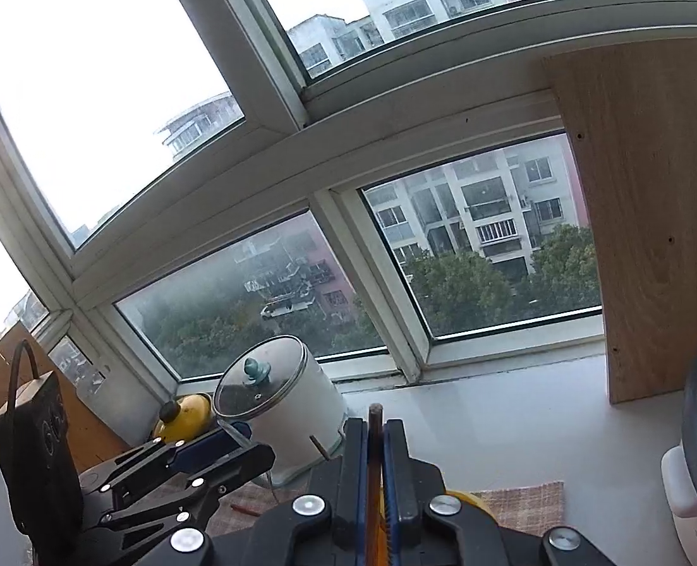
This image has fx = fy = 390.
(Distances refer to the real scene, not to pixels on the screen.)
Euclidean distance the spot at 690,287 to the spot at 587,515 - 10.9 inches
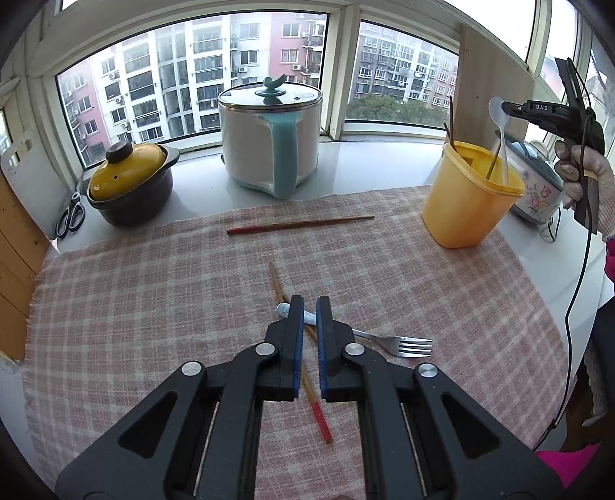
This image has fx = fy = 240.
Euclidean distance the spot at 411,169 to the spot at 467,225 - 9.6 inches
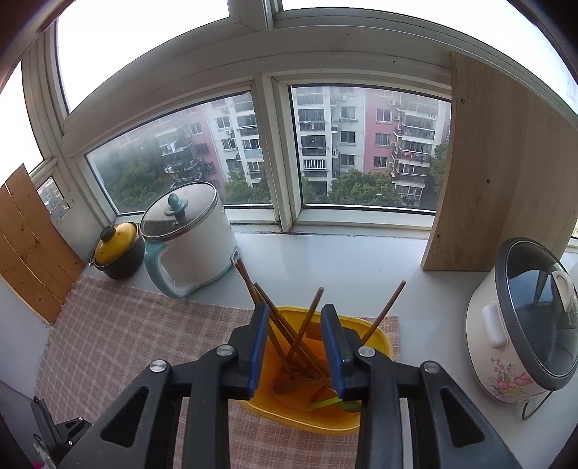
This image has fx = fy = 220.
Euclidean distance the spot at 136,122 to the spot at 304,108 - 14.9 inches
